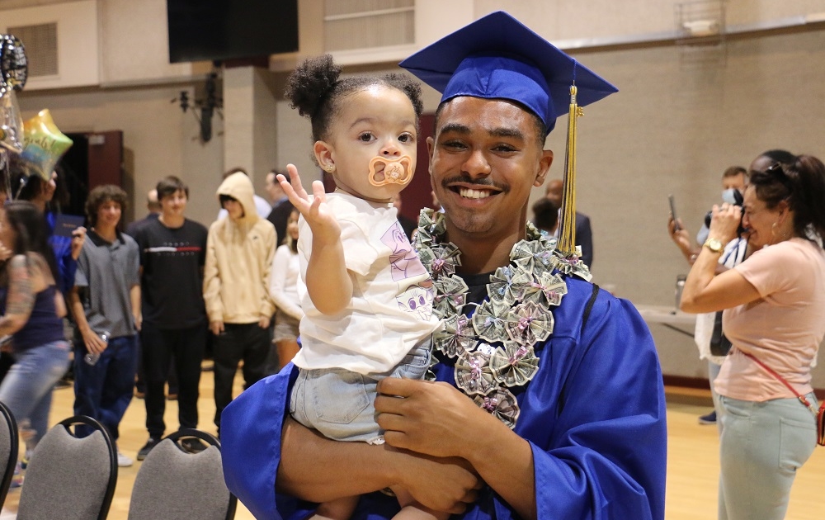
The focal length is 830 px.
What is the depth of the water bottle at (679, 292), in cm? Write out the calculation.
Opposite edges: (685, 275), (677, 309)
Actual size ≈ 28.3 cm
Size in pixels = sqrt((685 - 677)^2 + (309 - 275)^2) = 35 px
Depth = focal length * actual size / size in pixels = 830 * 28.3 / 35 = 671.1 cm
